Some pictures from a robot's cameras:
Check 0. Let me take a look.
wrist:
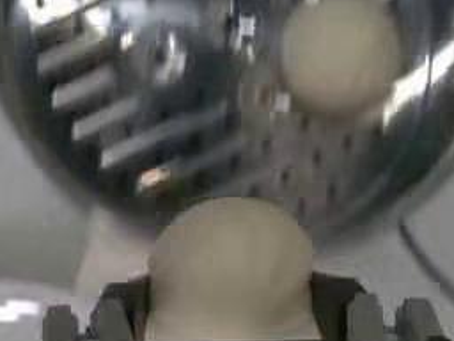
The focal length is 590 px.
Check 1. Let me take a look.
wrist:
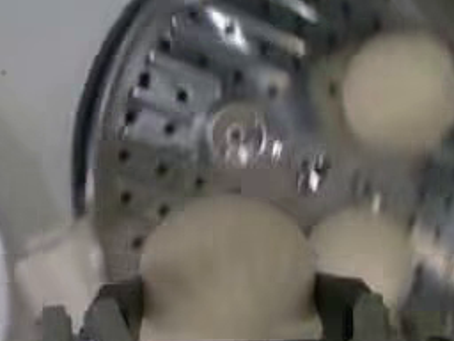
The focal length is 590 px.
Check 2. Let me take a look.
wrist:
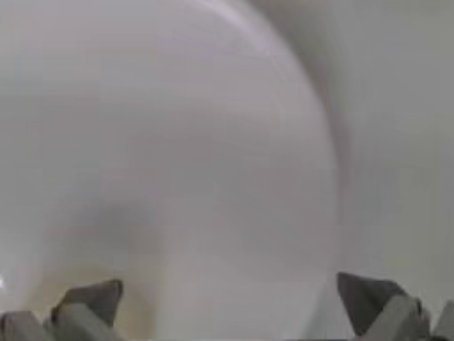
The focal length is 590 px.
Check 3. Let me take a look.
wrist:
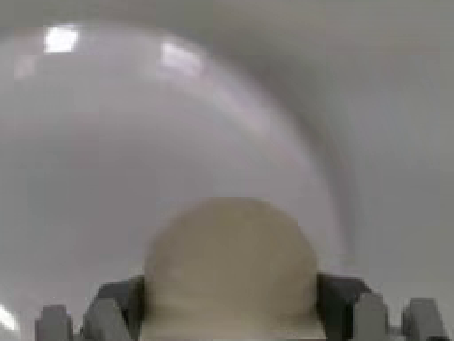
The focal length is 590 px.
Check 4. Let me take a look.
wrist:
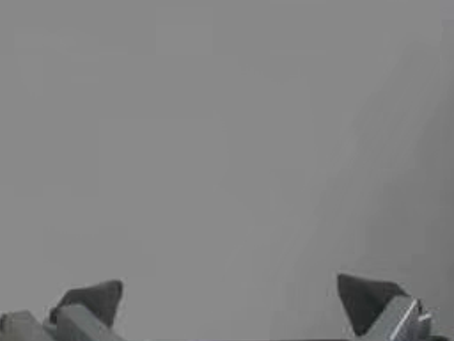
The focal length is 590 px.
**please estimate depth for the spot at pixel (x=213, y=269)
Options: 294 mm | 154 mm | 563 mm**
563 mm

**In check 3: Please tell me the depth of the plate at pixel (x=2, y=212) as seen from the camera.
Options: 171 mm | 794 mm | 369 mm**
369 mm

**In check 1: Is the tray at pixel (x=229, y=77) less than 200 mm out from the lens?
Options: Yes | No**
No

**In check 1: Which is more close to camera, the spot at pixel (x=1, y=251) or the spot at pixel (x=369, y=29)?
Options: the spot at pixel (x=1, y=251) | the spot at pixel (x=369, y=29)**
the spot at pixel (x=369, y=29)

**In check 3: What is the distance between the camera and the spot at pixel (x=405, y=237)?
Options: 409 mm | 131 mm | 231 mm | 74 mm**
409 mm

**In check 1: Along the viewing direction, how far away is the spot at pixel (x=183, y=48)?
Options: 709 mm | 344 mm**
344 mm

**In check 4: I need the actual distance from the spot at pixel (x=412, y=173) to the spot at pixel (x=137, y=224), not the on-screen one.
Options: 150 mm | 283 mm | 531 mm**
283 mm

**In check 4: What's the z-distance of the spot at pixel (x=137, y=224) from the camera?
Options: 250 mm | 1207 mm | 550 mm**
550 mm

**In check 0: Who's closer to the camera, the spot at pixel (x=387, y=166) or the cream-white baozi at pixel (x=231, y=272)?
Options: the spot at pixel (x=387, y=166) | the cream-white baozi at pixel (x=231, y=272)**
the cream-white baozi at pixel (x=231, y=272)

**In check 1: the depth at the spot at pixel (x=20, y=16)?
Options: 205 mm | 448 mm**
448 mm

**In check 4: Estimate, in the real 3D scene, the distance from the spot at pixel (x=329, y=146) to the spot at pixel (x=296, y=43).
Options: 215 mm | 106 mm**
106 mm

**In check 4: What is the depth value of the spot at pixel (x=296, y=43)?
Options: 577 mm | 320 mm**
577 mm

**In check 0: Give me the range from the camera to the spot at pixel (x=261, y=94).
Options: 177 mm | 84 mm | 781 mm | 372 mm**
372 mm

